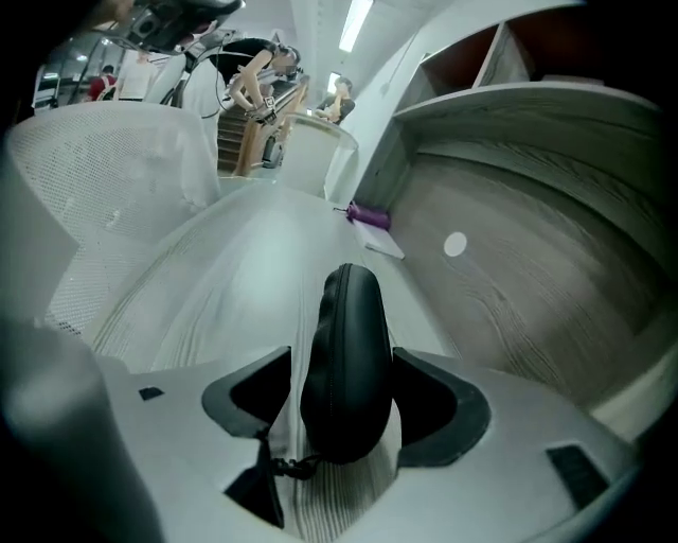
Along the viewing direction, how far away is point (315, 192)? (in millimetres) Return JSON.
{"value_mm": 1003}
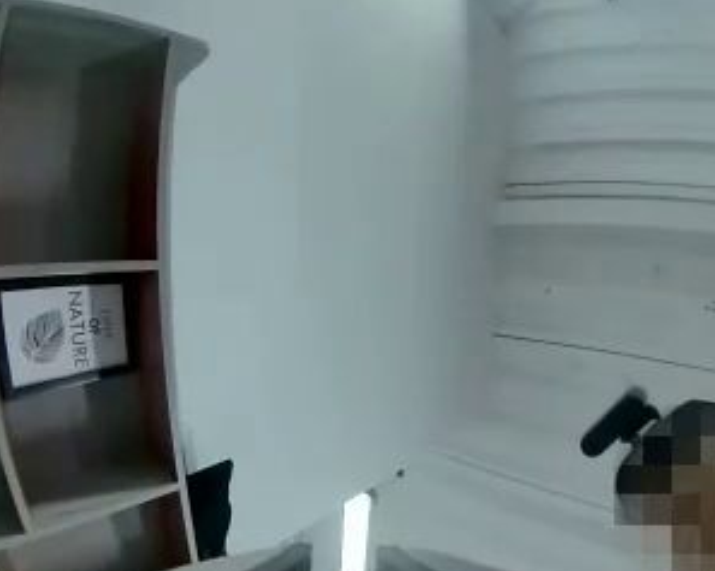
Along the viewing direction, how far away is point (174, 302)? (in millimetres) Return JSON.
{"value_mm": 556}
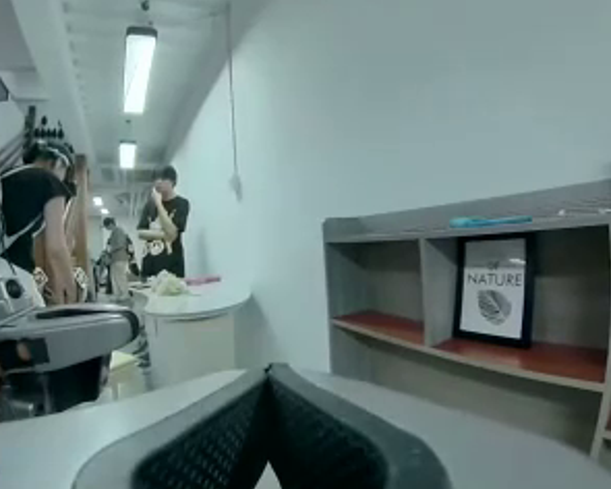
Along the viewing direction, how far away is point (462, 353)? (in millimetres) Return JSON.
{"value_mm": 515}
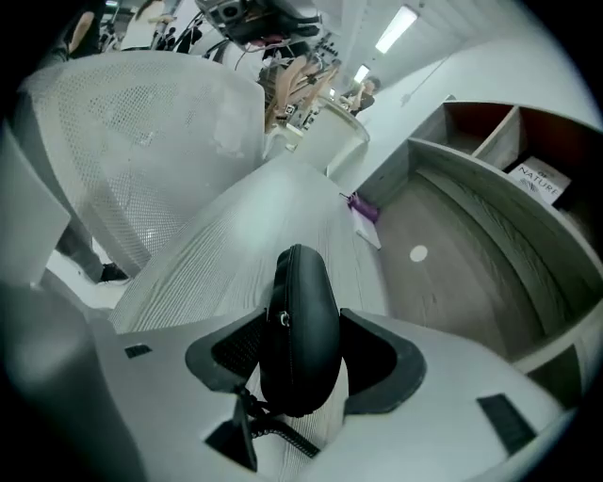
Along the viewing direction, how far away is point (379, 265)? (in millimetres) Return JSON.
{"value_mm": 396}
